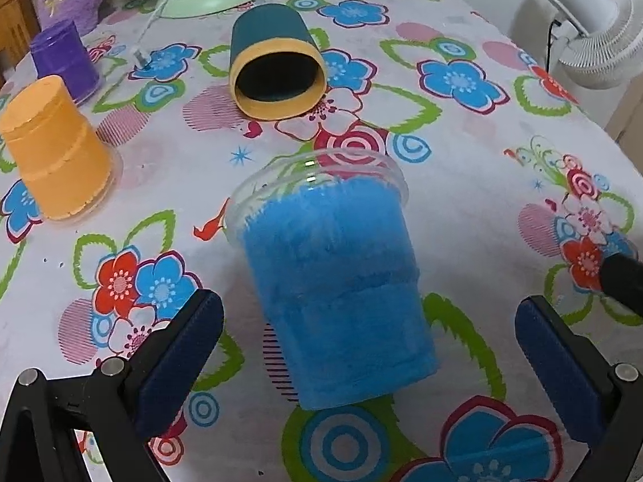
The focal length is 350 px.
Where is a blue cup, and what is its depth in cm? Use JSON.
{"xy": [341, 284], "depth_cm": 10.7}
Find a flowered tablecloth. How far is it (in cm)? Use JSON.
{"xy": [478, 159], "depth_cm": 23.0}
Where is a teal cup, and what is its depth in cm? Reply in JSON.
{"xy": [275, 68], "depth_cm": 27.0}
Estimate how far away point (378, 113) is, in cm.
25.3
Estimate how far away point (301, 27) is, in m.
0.242
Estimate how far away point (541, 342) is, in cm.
9.0
